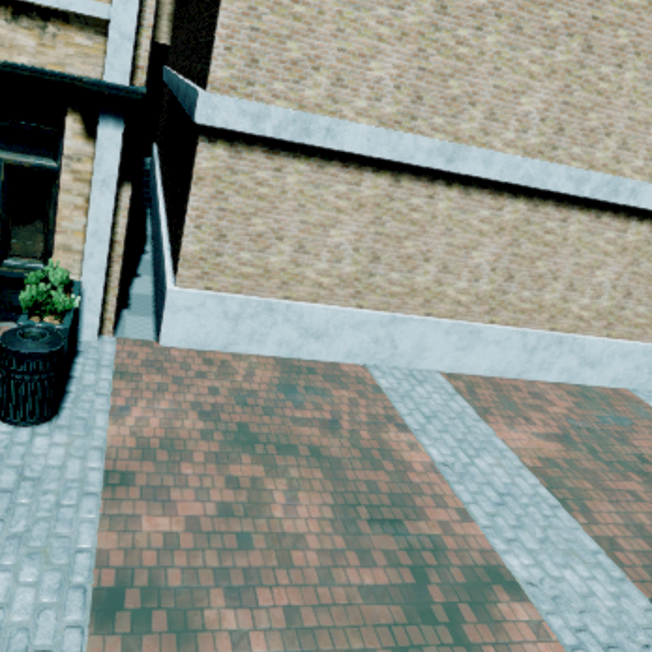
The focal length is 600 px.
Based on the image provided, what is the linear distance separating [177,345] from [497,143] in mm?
5427

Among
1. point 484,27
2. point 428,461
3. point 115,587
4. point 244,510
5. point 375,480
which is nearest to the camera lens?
point 115,587

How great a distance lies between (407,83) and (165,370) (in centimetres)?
499

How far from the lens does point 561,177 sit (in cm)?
904

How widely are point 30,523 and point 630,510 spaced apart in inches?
256

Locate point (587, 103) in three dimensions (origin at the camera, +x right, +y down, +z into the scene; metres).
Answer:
(3.76, -3.25, 8.77)

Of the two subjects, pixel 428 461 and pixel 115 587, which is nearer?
pixel 115 587

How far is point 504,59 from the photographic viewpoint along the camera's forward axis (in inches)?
320

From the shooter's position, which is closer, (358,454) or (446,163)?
(358,454)

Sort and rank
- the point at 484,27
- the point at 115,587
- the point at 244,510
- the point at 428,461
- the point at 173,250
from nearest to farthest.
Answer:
the point at 115,587 < the point at 244,510 < the point at 428,461 < the point at 484,27 < the point at 173,250

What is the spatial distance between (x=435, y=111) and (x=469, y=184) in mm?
1221

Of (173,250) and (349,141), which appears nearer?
(349,141)

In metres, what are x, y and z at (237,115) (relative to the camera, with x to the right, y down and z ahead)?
(-1.15, -2.69, 7.34)

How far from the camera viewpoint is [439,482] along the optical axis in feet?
23.1

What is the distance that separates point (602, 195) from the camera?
938 cm

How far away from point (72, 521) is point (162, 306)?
13.2 feet

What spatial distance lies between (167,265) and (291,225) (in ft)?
6.87

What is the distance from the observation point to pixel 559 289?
32.9 feet

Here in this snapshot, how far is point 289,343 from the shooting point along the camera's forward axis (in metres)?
8.95

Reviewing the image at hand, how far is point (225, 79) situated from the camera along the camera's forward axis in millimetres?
7215

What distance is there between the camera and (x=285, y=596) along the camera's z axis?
197 inches

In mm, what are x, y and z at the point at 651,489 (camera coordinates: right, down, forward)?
(4029, 2005, 8094)

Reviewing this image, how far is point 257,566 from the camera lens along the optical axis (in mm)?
5206
